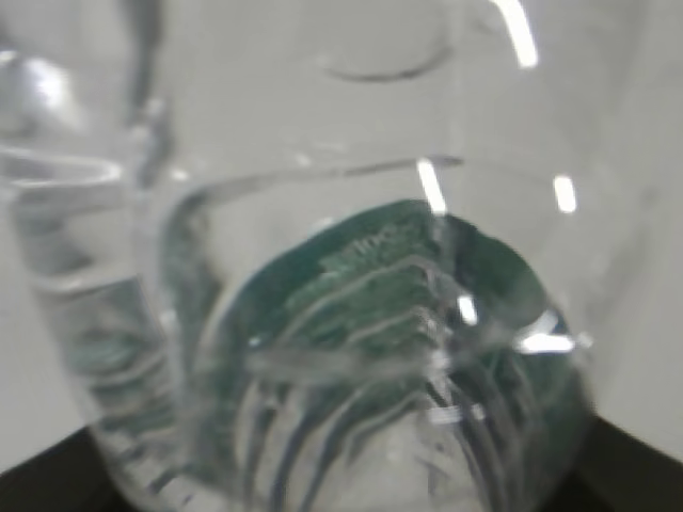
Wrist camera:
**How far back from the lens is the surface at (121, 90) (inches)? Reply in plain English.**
The surface at (121, 90) is at a depth of 11.8 inches.

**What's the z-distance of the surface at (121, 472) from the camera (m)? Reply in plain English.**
From the lens, the surface at (121, 472) is about 0.068 meters away.

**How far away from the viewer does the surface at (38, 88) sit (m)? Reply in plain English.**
Relative to the camera, the surface at (38, 88) sits at a depth of 0.289 meters.

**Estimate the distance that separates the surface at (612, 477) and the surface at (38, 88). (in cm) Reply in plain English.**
The straight-line distance between the surface at (612, 477) and the surface at (38, 88) is 32.1 centimeters.

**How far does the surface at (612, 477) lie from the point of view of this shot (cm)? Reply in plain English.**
The surface at (612, 477) sits 6.3 centimeters from the camera.

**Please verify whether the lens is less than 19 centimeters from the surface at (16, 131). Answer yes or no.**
no

